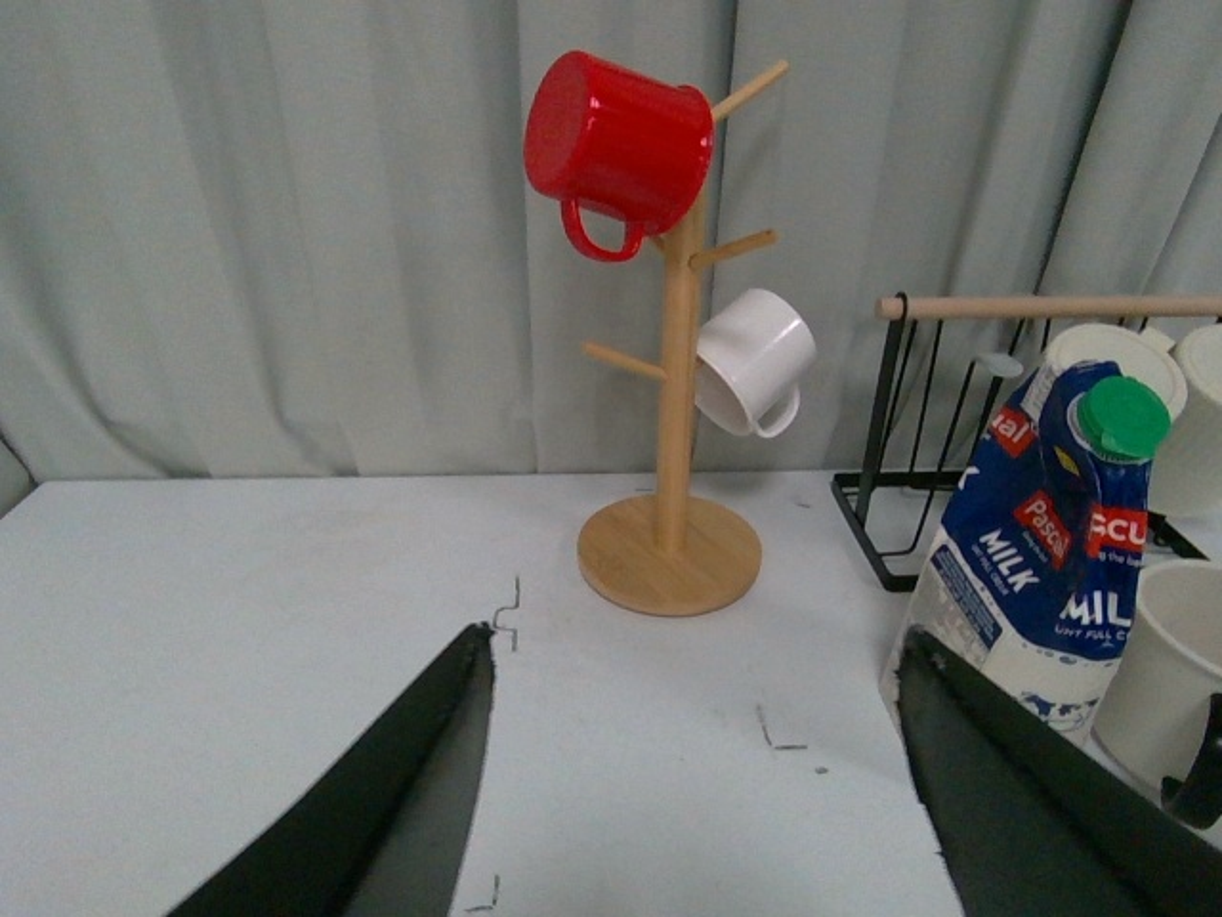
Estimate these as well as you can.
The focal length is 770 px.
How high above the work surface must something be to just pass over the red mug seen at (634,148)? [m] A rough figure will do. It reaches 0.30 m.
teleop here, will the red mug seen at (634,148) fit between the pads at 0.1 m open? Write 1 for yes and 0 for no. 1
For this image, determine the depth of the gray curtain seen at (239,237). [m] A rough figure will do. 0.48 m or so.
